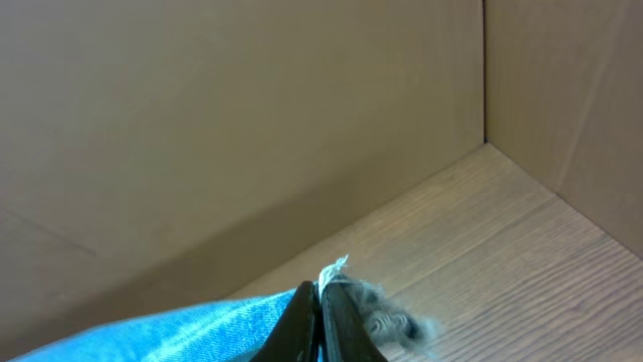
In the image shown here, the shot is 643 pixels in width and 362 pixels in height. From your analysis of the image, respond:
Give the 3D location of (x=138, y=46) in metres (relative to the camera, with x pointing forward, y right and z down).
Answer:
(0.331, -0.185, -0.136)

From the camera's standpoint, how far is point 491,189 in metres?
0.602

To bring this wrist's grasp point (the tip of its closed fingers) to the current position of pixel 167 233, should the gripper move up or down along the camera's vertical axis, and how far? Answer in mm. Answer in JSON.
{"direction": "down", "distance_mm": 50}

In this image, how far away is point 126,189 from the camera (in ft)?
1.411

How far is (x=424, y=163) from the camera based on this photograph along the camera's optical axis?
0.633m

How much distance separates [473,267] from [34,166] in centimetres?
62.3

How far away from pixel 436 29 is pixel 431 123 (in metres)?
0.164

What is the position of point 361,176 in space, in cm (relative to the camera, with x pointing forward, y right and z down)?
(59.0, 7.7, -0.6)

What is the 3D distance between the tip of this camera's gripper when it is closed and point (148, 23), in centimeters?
34.1

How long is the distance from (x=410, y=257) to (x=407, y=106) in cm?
26.6

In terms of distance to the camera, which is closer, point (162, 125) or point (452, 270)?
point (162, 125)

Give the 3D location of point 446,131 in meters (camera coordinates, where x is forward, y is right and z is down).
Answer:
(0.596, 0.235, -0.089)

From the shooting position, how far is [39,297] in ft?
1.623

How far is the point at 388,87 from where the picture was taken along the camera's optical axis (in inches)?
19.05

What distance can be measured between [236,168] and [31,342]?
48.1 cm

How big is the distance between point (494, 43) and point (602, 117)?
181 mm

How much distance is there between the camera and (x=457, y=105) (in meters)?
0.561

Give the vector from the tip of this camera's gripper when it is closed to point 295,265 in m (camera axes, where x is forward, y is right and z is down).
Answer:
(0.564, -0.046, 0.139)

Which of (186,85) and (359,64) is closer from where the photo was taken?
(186,85)

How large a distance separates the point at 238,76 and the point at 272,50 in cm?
5.1

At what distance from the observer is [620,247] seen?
475mm

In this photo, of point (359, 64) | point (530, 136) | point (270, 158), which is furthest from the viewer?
point (530, 136)

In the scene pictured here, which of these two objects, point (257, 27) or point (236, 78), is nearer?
point (257, 27)

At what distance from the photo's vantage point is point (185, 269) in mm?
577

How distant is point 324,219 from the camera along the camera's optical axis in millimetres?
630

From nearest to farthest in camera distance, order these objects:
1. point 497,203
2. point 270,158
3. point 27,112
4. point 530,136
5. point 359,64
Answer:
1. point 27,112
2. point 359,64
3. point 270,158
4. point 530,136
5. point 497,203

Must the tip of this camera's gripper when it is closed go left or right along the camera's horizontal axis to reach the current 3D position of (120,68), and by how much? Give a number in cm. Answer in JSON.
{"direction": "left", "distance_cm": 20.8}
